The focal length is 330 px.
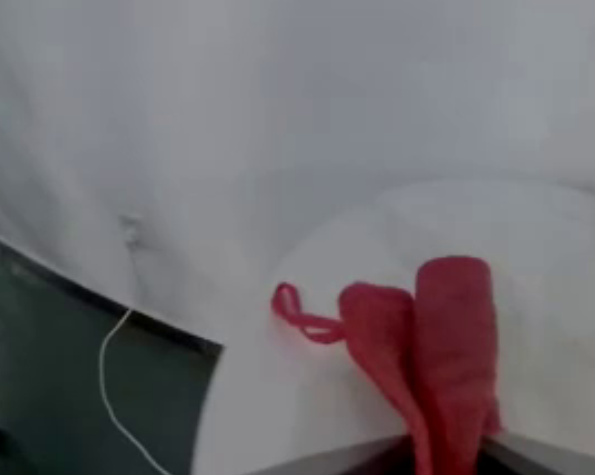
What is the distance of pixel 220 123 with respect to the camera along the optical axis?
59.8cm

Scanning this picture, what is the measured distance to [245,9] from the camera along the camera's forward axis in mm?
483

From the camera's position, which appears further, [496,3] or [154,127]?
[154,127]

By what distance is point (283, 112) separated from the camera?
534 millimetres

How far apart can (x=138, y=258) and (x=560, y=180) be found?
0.963 metres

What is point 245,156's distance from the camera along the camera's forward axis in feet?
1.993

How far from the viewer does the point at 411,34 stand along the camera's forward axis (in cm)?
39.0

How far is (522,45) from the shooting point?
32.5 centimetres

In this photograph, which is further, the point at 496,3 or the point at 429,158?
the point at 429,158

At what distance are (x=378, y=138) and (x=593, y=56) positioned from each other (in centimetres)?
31.6

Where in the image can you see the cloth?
(442, 351)

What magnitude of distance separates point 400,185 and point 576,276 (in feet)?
1.061

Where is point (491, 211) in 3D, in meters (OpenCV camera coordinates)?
(0.172, -0.027, 0.269)

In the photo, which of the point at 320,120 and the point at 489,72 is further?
the point at 320,120

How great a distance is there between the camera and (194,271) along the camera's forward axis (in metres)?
0.839

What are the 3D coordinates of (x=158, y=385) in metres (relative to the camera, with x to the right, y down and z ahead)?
(-0.444, 0.427, 1.017)

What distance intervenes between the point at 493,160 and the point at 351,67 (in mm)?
238

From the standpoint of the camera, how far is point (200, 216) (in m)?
0.732
